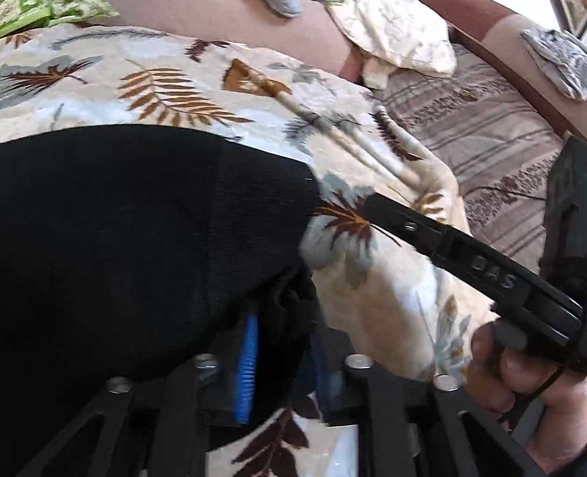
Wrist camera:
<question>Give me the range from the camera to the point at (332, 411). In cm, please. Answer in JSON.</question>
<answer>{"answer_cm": 6.6}</answer>
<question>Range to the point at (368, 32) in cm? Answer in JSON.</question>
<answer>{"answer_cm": 51.9}</answer>
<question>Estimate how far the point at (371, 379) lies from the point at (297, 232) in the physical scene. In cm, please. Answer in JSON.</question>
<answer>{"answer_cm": 8.7}</answer>
